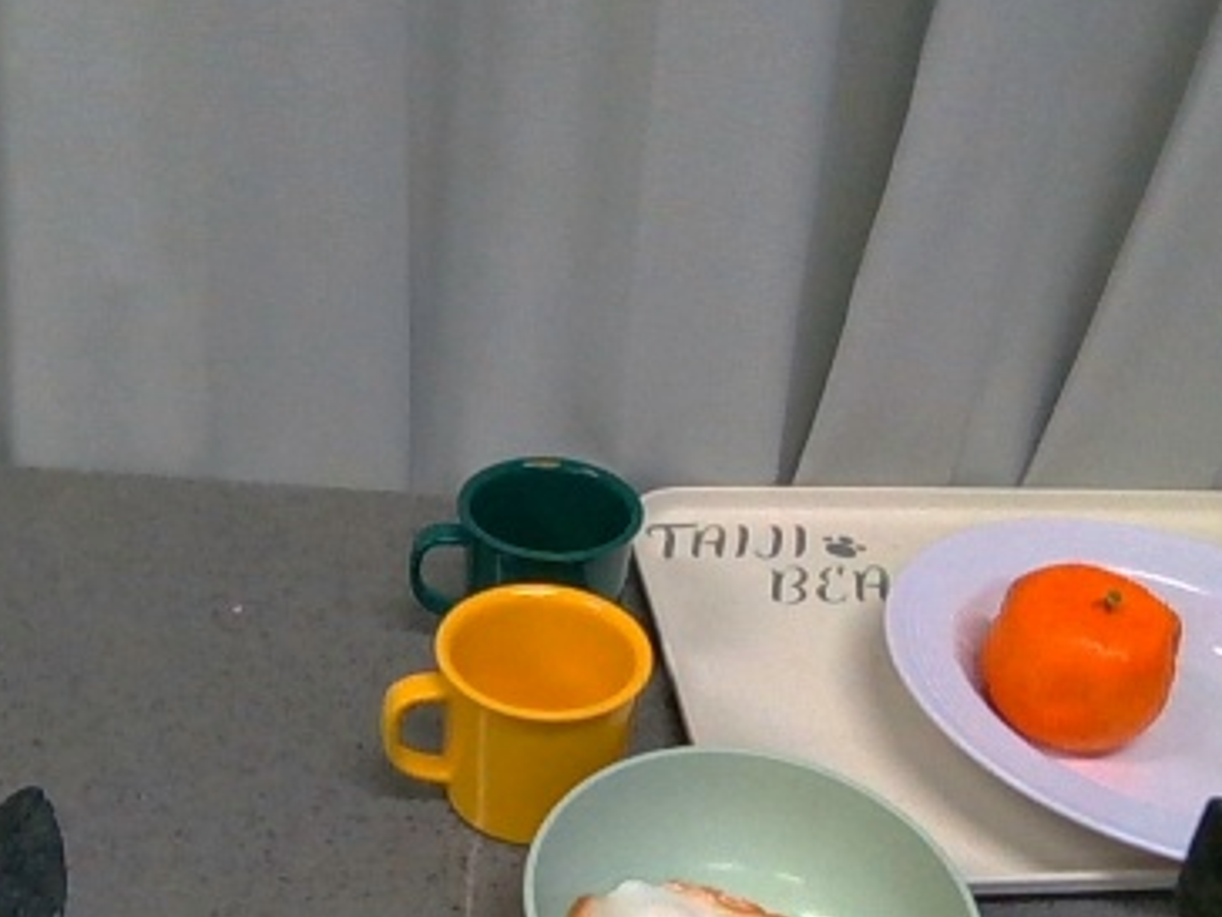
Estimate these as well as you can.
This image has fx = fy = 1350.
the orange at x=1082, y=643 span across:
7.0 cm
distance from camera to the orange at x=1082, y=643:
51.5 cm
